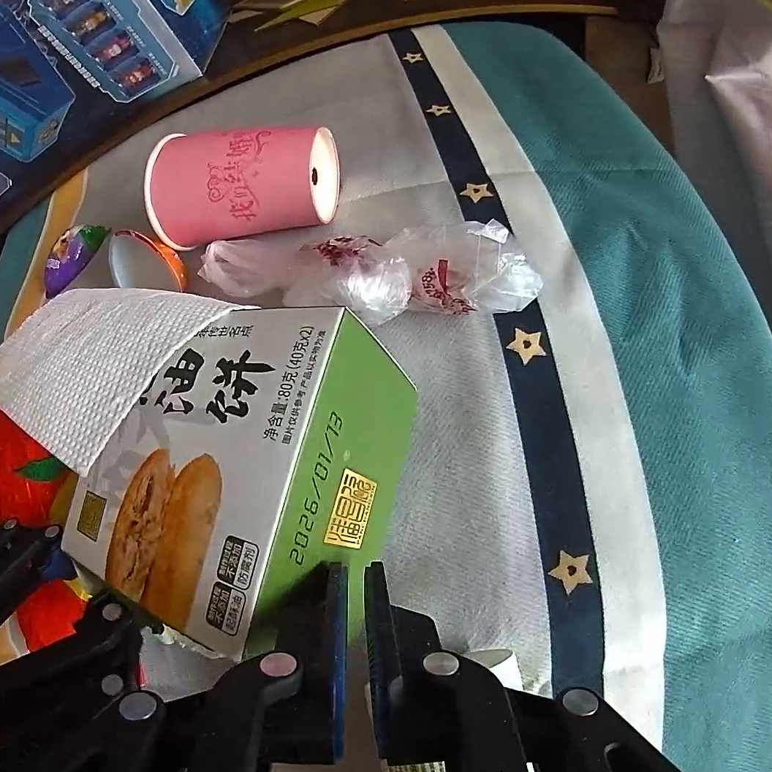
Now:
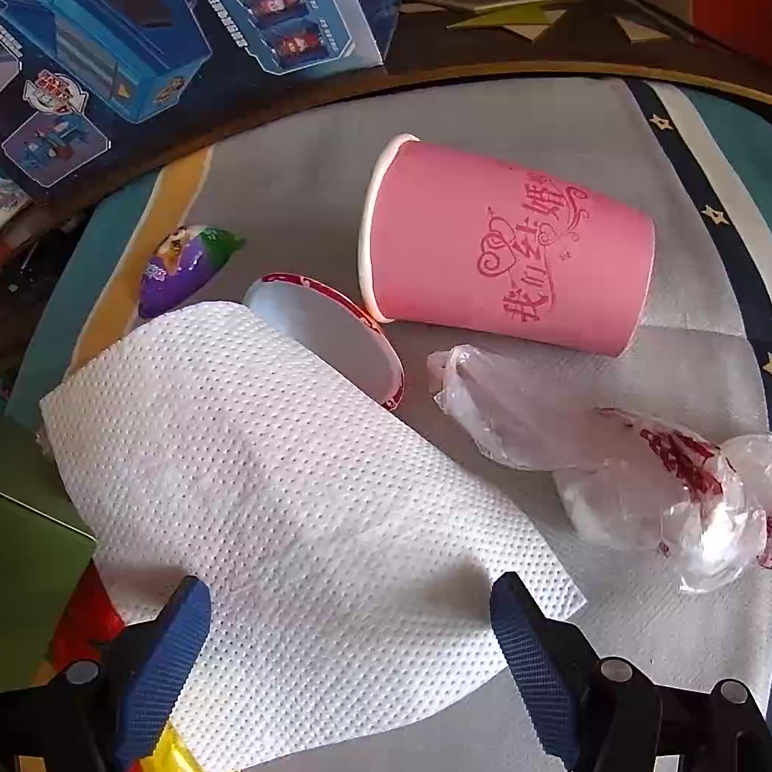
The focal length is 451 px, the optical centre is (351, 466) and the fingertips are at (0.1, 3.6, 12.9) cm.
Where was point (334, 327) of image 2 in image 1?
[151, 260]
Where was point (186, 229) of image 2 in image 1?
[70, 230]
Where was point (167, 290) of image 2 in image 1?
[62, 274]
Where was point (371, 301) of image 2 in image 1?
[165, 238]
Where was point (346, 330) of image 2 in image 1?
[157, 260]
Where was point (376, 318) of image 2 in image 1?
[175, 248]
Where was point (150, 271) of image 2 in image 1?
[49, 264]
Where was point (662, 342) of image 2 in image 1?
[374, 203]
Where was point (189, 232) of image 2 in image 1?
[72, 231]
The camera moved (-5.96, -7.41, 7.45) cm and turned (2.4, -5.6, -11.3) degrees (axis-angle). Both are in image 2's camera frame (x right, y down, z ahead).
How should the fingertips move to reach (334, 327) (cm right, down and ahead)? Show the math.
Match in image 1: (151, 260)
Lens distortion: too large to triangulate
Estimated depth ≈ 14.7 cm
Right of the camera ≈ -0.6 cm
Down from the camera ≈ -4.7 cm
From the fingertips = (right, down, depth) − fingertips = (-0.6, -4.7, 14.7) − (0.1, 3.6, 12.9) = (-0.7, -8.3, 1.8) cm
Would closing now pinch that exact spot? no
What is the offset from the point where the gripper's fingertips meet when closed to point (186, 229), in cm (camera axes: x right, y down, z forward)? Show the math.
Match in image 1: (70, 230)
Lens distortion: too large to triangulate
Estimated depth ≈ 21.5 cm
Right of the camera ≈ -9.3 cm
Down from the camera ≈ -13.2 cm
From the fingertips = (right, down, depth) − fingertips = (-9.3, -13.2, 21.5) − (0.1, 3.6, 12.9) = (-9.4, -16.8, 8.6) cm
Would closing now pinch that exact spot? no
